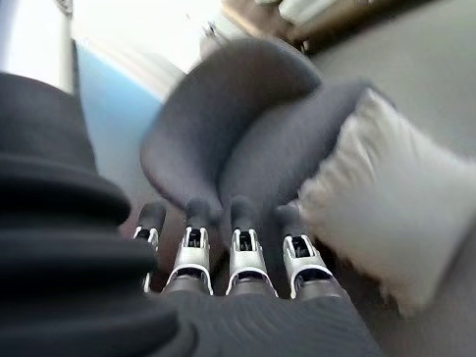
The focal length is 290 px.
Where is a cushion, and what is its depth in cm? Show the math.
Pixel: (394, 202)
Opposite edges: (352, 264), (433, 142)
Span in the image = sqrt((433 - 352)**2 + (264 - 142)**2) = 146 px
Physical span ~ 35.1 cm
Distance = focal length * physical span / span in the image = 290 * 35.1 / 146 = 69.7 cm
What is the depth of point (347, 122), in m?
0.764
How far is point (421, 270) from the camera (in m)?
0.678
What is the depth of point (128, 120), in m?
1.451
